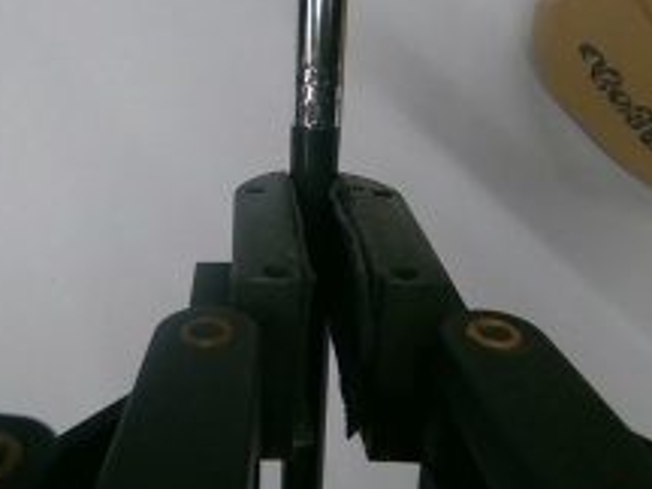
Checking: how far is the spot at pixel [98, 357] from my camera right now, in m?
0.194 meters
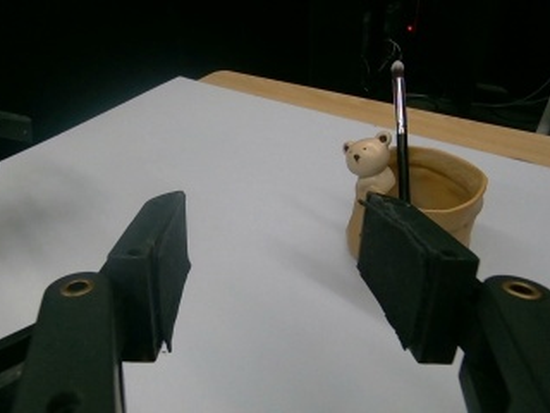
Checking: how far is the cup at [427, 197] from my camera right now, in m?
0.296 meters
